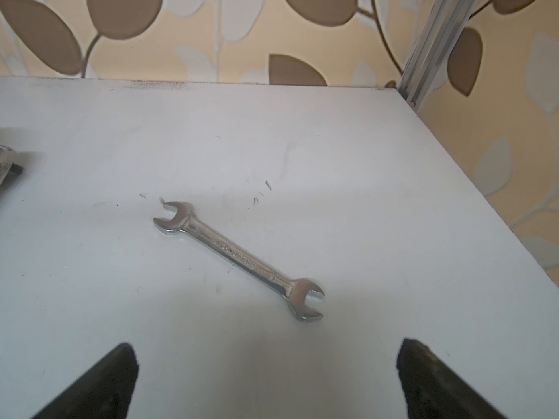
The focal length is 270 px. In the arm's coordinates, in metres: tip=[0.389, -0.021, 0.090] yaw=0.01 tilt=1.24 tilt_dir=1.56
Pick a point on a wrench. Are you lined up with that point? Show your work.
Wrench: pixel (293, 288)
Going straight down, the gripper lands at: (250, 408)
Offset right in the image ≈ 0.028 m
Offset up in the image ≈ 0.064 m
Image right, in the arm's axes = (cos(yaw), sin(yaw)) = (cos(0.01), sin(0.01)) = (1.000, 0.010)
Image up, in the arm's axes = (-sin(yaw), cos(yaw)) = (-0.010, 1.000)
Move = offset right × image right + offset up × image up = 0.028 × (1.000, 0.010) + 0.064 × (-0.010, 1.000) = (0.027, 0.064) m
New position = tip + move = (0.389, -0.021) + (0.027, 0.064) = (0.416, 0.043) m
Distance to move = √(0.027² + 0.064²) = 0.069 m
Lined up (within 0.02 m)? 0.069 ≥ 0.02, so no
